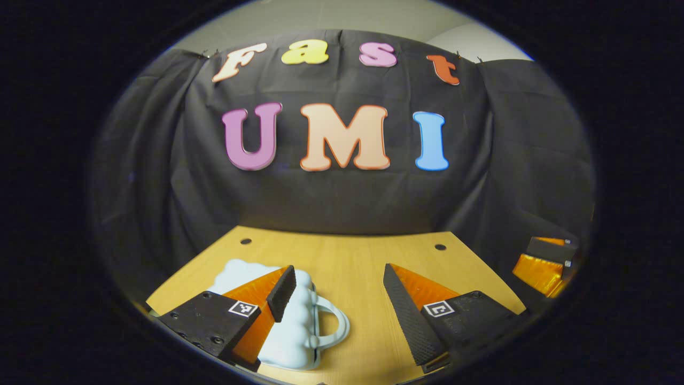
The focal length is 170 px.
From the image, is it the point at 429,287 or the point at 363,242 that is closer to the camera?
the point at 429,287

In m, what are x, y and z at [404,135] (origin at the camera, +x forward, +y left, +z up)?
(0.616, -0.251, 0.277)

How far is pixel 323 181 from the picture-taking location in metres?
0.660

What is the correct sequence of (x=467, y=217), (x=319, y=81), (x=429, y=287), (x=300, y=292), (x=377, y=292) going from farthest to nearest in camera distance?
(x=467, y=217) > (x=319, y=81) > (x=377, y=292) > (x=300, y=292) > (x=429, y=287)

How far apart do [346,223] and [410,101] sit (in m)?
0.667

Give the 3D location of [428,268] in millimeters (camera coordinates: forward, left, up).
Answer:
(483, -297, -282)

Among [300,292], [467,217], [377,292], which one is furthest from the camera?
[467,217]

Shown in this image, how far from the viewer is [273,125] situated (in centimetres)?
56.3

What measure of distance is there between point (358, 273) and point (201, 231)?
0.897m

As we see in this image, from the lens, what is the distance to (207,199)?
67.2cm

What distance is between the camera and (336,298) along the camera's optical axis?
0.379m

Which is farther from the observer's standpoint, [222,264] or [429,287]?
[222,264]

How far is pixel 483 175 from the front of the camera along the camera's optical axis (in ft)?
2.105

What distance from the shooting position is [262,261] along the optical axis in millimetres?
511

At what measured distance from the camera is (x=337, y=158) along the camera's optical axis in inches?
24.97

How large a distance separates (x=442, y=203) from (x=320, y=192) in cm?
56.1

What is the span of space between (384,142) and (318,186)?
1.065 ft

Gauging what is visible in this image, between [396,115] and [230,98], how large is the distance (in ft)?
2.449

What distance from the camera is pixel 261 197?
672 millimetres

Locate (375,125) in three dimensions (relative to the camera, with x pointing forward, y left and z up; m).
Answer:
(0.601, -0.130, 0.308)

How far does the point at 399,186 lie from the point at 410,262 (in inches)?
13.42

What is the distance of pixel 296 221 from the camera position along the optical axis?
71.9 cm
